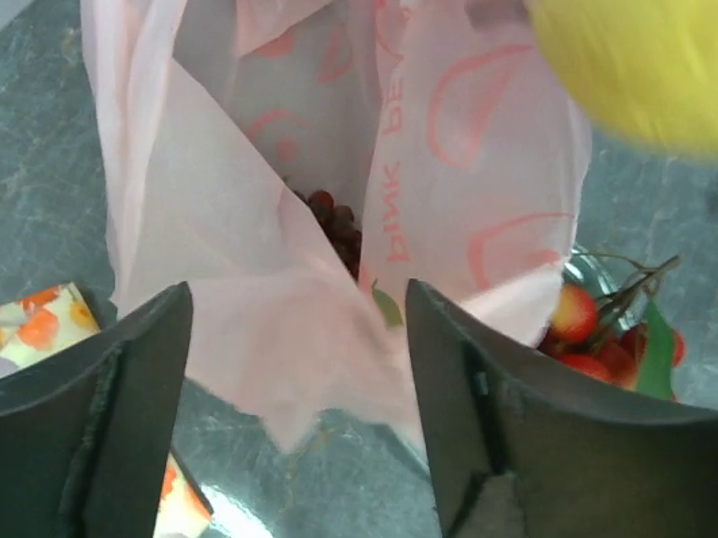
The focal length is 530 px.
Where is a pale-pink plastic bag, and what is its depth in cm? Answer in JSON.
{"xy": [271, 41], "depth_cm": 46.0}
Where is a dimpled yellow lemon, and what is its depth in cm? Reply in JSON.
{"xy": [630, 20], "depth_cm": 13.1}
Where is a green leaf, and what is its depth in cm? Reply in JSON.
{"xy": [655, 372], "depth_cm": 32.1}
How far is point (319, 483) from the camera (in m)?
0.382
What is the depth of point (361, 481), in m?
0.386
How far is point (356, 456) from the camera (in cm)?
39.0
